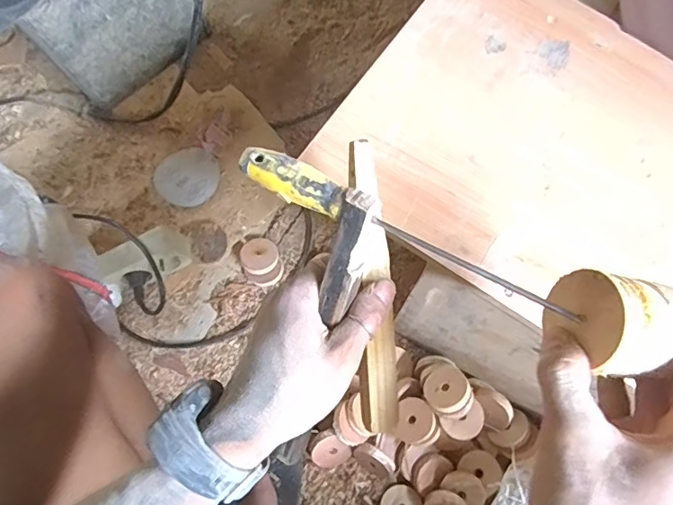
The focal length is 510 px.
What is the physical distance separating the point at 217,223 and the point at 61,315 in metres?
0.315

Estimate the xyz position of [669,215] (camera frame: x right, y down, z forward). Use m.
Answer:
(0.276, -0.031, 0.406)

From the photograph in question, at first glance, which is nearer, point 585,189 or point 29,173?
point 585,189

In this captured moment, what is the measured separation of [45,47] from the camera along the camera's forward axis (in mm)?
702

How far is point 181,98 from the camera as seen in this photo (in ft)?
2.735

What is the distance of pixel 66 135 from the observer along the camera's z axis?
846 millimetres

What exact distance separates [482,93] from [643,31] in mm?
168

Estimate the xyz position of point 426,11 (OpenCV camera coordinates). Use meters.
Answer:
(0.083, -0.221, 0.464)

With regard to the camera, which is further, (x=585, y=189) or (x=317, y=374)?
(x=585, y=189)

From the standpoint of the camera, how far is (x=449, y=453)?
630mm

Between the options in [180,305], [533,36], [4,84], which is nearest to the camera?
[533,36]

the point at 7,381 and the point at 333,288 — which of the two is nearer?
the point at 333,288

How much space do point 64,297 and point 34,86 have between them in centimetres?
57.5

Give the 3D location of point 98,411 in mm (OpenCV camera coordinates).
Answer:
(-201, 135, 447)

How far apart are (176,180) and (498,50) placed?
20.47 inches

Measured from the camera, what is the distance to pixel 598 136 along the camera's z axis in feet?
1.407

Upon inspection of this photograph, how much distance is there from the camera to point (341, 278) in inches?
11.58

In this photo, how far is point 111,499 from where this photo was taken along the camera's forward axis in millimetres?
277

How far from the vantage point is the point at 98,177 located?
2.651 feet

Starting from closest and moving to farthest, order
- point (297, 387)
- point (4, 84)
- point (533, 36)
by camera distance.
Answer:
point (297, 387), point (533, 36), point (4, 84)

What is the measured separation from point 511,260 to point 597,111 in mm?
166

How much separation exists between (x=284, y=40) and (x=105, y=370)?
25.79 inches

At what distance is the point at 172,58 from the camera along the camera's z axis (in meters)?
0.863
